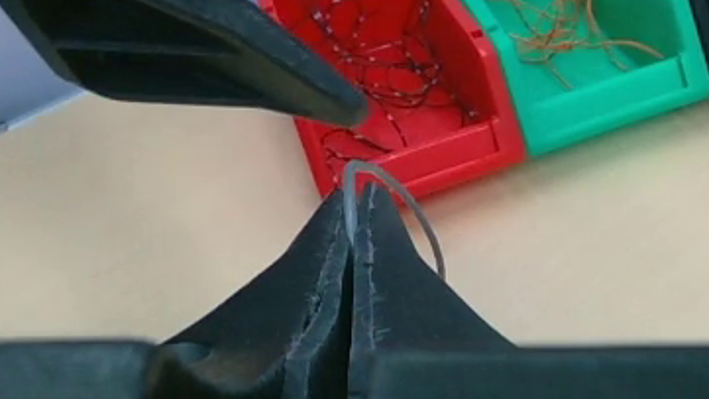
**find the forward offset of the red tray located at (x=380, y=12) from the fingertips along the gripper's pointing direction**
12.8 in

